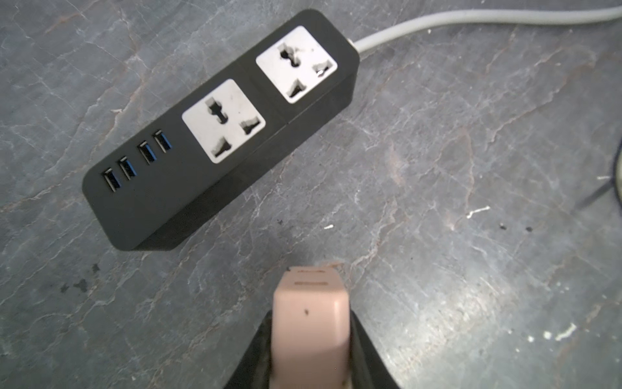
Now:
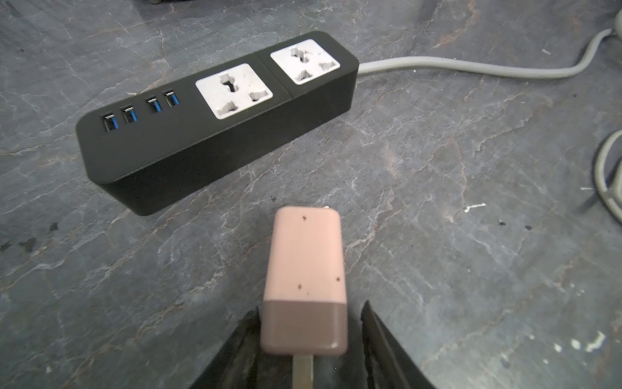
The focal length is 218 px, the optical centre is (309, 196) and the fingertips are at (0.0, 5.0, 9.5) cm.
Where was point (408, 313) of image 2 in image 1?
[404, 319]
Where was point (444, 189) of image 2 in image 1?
[449, 194]
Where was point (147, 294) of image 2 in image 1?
[188, 319]
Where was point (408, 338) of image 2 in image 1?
[403, 339]
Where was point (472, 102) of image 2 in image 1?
[495, 72]
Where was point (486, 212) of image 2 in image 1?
[488, 216]
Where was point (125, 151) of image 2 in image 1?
[136, 214]
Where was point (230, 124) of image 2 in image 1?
[228, 168]
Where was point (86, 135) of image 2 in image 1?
[95, 199]
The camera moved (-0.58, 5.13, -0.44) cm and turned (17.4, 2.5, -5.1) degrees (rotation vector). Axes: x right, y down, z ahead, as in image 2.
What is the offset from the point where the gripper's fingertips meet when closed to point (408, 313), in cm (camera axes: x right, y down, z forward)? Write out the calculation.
In image 1: (404, 319)
Lens distortion: small
With the camera's turn undone = (404, 319) rotated by (-17.4, -2.5, 5.1) degrees = (400, 435)
Disparity in y = 435 - 313 = 122 px
Pixels from centre = 435 - 196 = 239 px
Depth = (focal length * move down - pixels from centre * move ahead) / disparity = (218 * 5.13 - 239 * (-0.44)) / 122 = (1118.34 - (-105.16)) / 122 = 1223.5 / 122 = 10.0 cm
Right of the camera ~ 4.5 cm
Down from the camera ~ 5.0 cm
Offset = (right, down, depth) - fingertips = (4.5, 5.0, 10.0) - (0.0, 5.0, 9.5) = (4.5, 0.0, 0.5) cm
Is that point where the fingertips would close? maybe
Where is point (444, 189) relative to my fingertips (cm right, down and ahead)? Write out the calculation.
In image 1: (449, 194)
Lens distortion: small
With the camera's turn undone = (449, 194) rotated by (-17.4, -2.5, 5.1) degrees = (439, 274)
Disparity in y = 274 - 189 = 85 px
Pixels from centre = 274 - 196 = 78 px
Depth = (focal length * move down - pixels from centre * move ahead) / disparity = (218 * 5.13 - 78 * (-0.44)) / 85 = (1118.34 - (-34.32)) / 85 = 1152.66 / 85 = 13.6 cm
Right of the camera = (x - centre x) * depth / focal length = (444 - 309) * 13.6 / 218 = 8.4 cm
Down from the camera = (y - centre y) * depth / focal length = (189 - 196) * 13.6 / 218 = -0.4 cm
Offset = (right, down, depth) - fingertips = (8.4, -0.4, 13.6) - (0.0, 5.0, 9.5) = (8.4, -5.4, 4.1) cm
Is that point where the fingertips would close? no
